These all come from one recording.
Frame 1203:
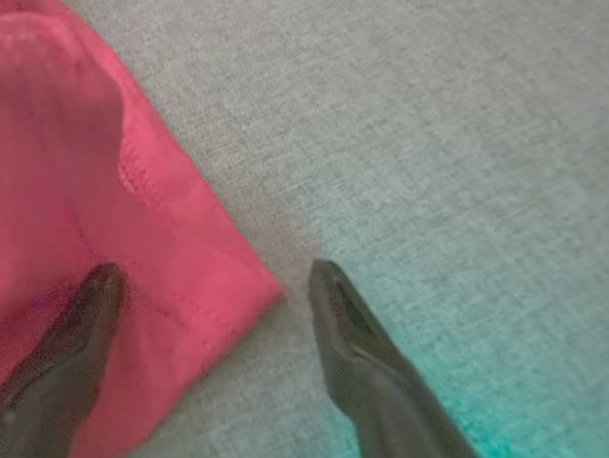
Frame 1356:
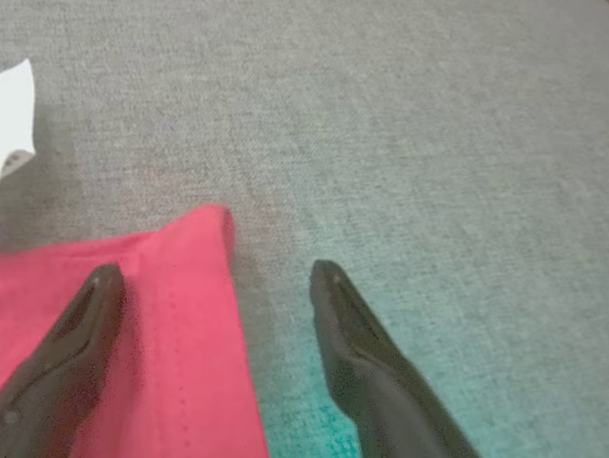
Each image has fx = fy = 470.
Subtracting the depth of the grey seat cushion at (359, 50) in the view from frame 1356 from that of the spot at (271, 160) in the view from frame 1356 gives -4 cm.
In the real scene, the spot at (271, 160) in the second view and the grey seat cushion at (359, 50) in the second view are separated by 6 cm, point to point.
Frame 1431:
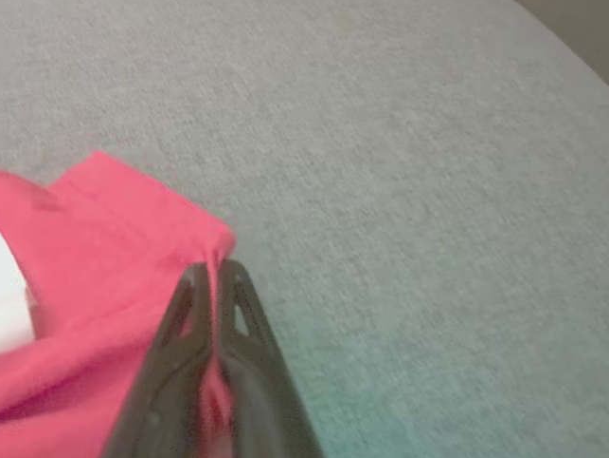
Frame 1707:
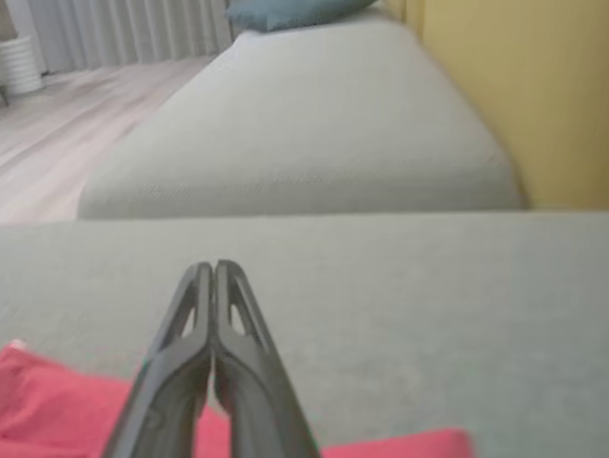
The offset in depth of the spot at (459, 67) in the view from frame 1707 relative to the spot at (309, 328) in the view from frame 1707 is 68 cm.
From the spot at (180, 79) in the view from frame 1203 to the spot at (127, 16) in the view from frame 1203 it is 4 cm.
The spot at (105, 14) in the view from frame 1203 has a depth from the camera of 14 cm.
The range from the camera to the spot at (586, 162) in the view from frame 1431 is 24 cm.
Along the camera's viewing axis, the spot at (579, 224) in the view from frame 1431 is 21 cm out.
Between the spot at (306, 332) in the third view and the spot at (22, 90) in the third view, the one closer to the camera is the spot at (306, 332) in the third view.
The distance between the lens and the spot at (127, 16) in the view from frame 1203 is 14 cm.
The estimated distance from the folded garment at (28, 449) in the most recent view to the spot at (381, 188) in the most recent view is 45 cm.
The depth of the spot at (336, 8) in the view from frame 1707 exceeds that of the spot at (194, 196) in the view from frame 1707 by 99 cm.
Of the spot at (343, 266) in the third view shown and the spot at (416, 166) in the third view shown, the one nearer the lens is the spot at (343, 266) in the third view shown.
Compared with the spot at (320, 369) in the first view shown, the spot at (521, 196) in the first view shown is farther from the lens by 2 cm.
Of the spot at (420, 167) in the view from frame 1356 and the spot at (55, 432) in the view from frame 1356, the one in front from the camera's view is the spot at (55, 432) in the view from frame 1356.
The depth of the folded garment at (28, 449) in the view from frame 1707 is 15 cm.
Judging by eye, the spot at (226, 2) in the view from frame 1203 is 15 cm from the camera.
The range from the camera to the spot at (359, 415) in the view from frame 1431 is 15 cm.
